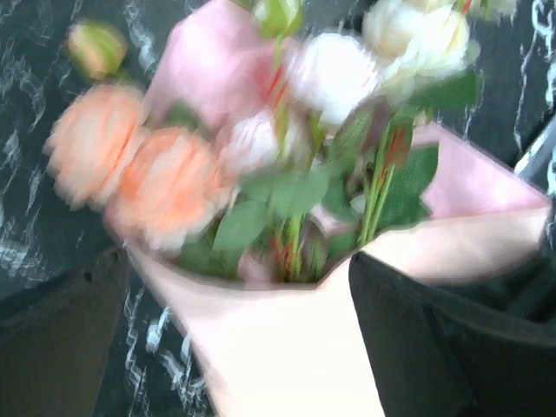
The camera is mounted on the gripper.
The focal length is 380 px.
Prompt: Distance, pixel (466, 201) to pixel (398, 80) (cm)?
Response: 11.4 cm.

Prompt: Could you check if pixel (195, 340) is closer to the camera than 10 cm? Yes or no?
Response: No.

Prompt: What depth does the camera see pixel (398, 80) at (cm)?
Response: 20.0 cm.

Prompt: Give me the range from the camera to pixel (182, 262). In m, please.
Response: 0.231 m.

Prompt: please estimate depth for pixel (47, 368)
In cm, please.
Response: 8.3 cm.

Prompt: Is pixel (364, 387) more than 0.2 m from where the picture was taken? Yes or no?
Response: Yes.

